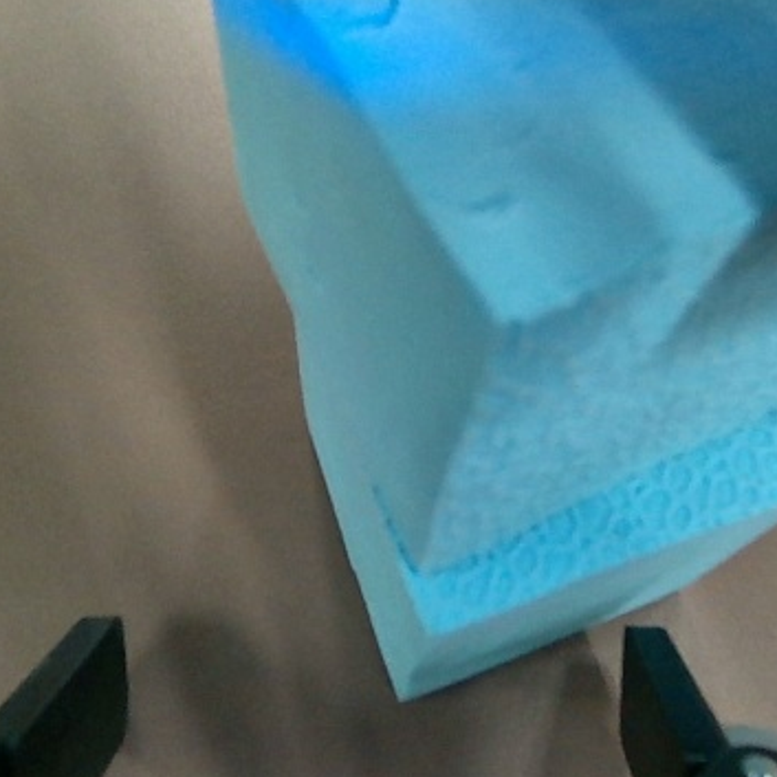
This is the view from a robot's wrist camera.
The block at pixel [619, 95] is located 13.1 cm from the end effector's fingertips.
